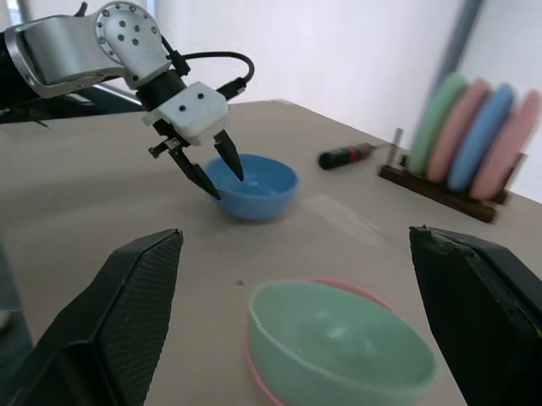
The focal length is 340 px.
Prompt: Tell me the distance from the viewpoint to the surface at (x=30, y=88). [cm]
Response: Depth: 29.1 cm.

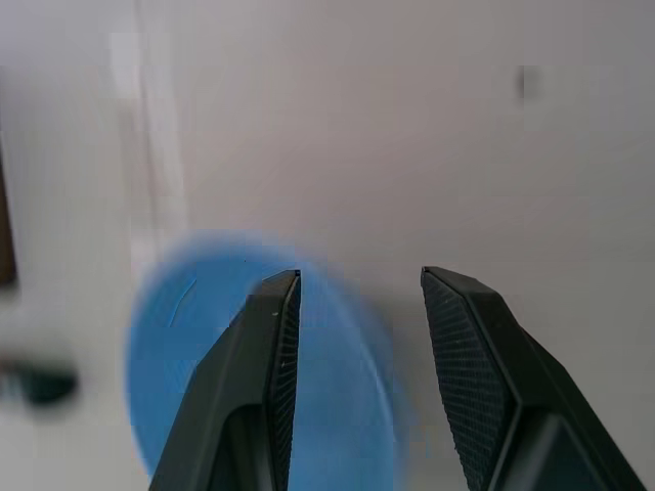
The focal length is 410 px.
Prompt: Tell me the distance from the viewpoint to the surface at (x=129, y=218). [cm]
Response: Depth: 26.2 cm.

